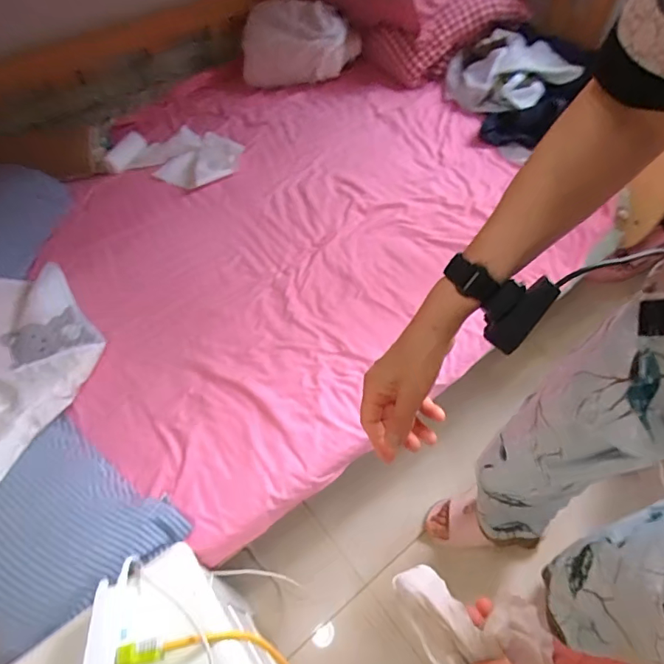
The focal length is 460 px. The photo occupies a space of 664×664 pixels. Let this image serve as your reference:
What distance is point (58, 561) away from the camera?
0.61 metres

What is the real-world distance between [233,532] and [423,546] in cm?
48.2

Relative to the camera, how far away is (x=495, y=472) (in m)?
0.60

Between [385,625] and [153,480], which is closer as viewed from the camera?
[153,480]

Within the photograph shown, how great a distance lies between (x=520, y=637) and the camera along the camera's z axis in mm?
359

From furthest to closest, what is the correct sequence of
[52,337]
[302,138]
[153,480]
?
[302,138], [52,337], [153,480]

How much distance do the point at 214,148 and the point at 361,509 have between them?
0.98 metres

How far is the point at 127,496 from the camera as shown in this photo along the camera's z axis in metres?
0.68

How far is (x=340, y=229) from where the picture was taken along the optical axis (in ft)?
3.51

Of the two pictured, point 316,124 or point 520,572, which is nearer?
point 520,572

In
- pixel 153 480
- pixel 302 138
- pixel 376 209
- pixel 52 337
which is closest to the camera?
pixel 153 480

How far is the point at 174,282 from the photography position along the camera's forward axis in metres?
1.03

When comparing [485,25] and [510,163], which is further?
[485,25]

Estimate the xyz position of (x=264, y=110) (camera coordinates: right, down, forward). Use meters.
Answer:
(-0.195, -0.641, 1.334)

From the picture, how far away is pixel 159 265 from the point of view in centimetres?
106.6

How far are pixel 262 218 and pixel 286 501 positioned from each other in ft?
2.28

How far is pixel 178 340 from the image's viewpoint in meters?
0.92

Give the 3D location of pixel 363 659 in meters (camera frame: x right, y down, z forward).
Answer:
(0.061, 0.636, 0.894)

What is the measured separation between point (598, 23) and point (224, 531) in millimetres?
1514

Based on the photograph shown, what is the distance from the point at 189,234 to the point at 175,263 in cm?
8.3

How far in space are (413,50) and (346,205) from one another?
0.59 m

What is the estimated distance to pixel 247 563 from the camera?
94.5cm

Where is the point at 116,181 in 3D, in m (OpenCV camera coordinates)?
(-0.574, -0.400, 1.227)
